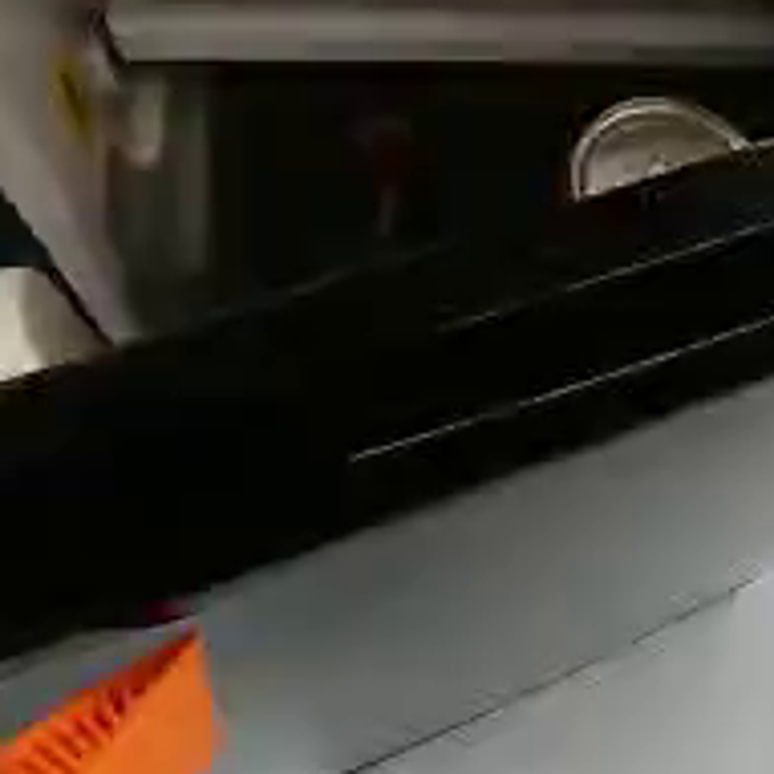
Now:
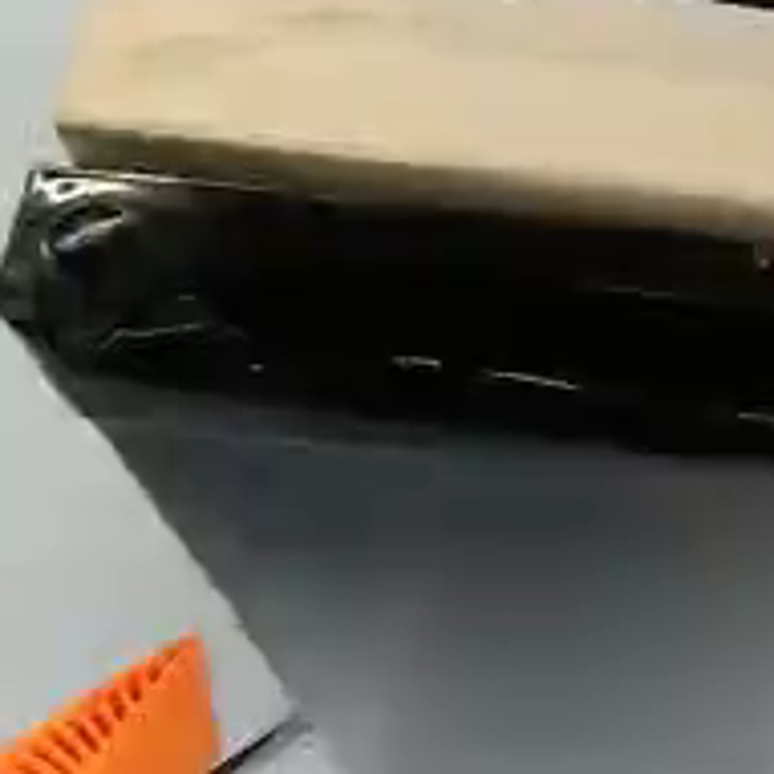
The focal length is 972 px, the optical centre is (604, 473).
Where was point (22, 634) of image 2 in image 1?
out of view
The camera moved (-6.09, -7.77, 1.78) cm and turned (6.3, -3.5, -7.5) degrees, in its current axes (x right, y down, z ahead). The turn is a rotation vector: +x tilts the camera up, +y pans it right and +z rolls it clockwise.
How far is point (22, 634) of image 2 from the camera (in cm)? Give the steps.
Match in image 1: out of view, so can't triangulate
Depth by eye ≈ 83.5 cm
